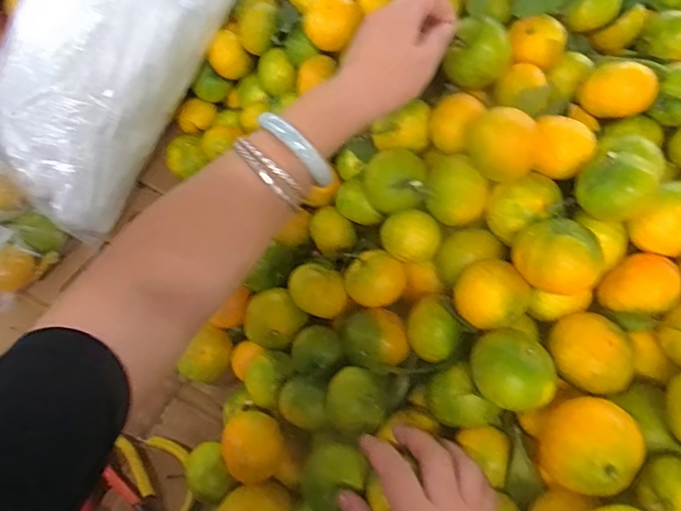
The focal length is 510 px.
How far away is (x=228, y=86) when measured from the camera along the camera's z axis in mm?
649

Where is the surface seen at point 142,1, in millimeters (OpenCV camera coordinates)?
(-196, -252, 509)

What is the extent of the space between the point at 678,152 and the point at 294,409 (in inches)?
15.27

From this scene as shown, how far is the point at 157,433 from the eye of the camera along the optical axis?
0.501 metres

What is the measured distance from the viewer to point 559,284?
0.353m

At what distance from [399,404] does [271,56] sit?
15.63 inches

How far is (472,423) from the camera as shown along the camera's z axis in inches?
15.03

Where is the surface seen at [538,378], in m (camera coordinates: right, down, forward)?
(0.133, 0.083, 0.345)

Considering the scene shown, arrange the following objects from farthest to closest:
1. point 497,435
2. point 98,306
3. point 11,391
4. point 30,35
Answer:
point 30,35 → point 497,435 → point 98,306 → point 11,391

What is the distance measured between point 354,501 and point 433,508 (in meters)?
0.057

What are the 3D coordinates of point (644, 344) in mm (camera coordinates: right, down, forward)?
(229, 67, 385)

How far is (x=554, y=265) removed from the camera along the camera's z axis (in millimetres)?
346

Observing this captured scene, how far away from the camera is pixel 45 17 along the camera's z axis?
0.486 meters

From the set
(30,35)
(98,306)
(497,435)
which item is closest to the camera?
(98,306)

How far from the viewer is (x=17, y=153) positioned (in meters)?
0.526

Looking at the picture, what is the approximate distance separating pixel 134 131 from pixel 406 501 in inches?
18.45

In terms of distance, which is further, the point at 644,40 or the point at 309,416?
the point at 644,40

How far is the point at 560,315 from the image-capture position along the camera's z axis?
391 millimetres

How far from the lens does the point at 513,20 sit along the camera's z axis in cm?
45.8

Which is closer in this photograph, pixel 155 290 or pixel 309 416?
pixel 155 290

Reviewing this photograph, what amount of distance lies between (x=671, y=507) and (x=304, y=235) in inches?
14.20

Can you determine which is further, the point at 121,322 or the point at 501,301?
the point at 501,301

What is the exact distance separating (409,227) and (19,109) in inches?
16.14
